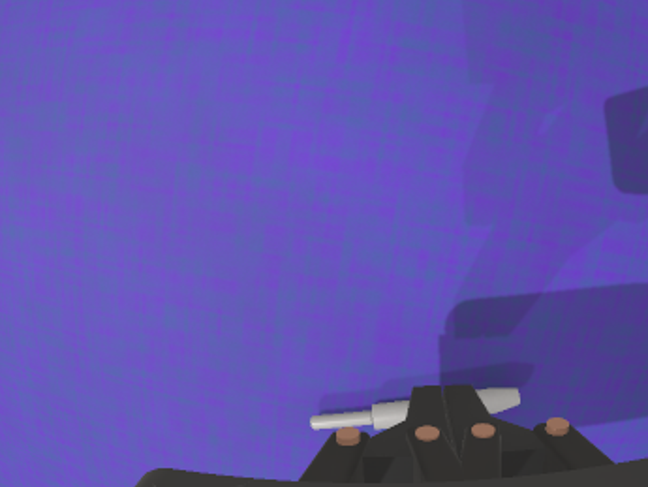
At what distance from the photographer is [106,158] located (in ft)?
0.393

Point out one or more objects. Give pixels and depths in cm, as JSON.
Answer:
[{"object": "plug", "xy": [397, 410], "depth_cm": 11.6}]

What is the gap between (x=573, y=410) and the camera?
0.115 m

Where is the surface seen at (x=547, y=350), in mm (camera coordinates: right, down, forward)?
(61, 30, 112)

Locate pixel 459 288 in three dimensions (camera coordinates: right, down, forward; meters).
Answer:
(0.035, 0.012, 0.113)

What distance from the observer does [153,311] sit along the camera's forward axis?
0.417 ft

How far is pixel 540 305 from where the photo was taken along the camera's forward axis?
4.34 inches

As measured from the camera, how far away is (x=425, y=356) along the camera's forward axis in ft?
0.386

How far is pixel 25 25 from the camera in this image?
0.116 m

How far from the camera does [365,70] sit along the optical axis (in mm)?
105

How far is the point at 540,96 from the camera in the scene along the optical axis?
0.100m
